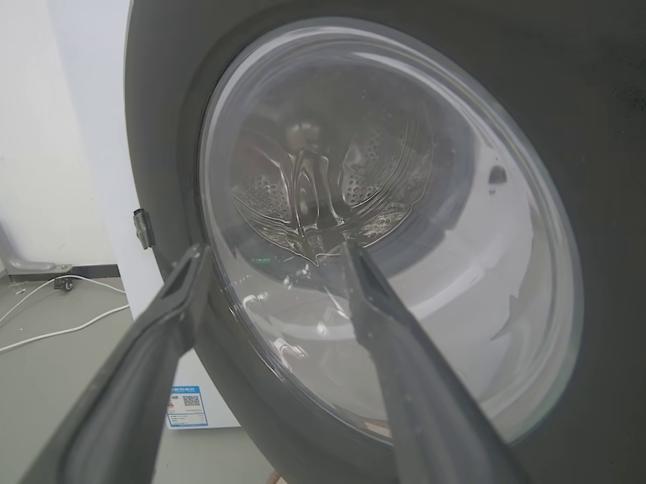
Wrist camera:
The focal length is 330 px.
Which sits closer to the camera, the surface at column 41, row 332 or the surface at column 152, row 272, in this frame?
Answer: That's the surface at column 152, row 272.
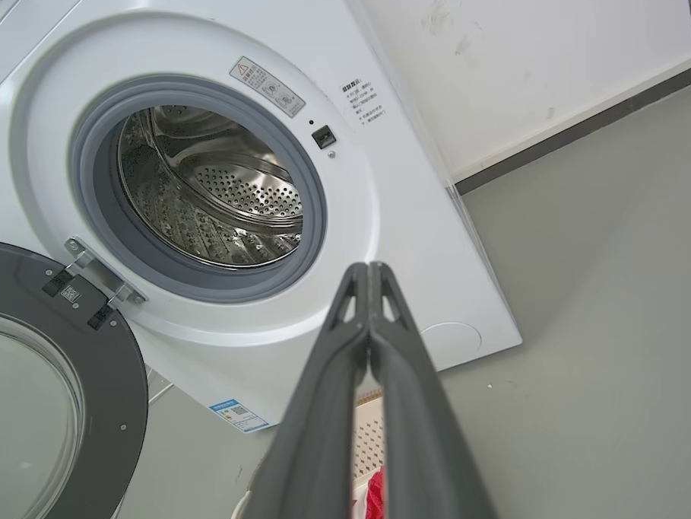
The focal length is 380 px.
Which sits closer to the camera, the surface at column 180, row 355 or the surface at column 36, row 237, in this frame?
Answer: That's the surface at column 36, row 237.
